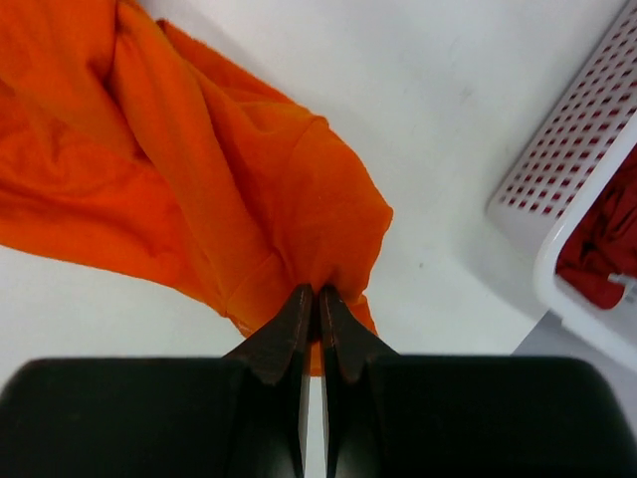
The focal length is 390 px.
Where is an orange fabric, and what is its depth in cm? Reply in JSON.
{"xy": [155, 164], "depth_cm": 21.4}
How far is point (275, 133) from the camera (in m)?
0.210
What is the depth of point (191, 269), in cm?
26.0
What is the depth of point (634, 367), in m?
0.298
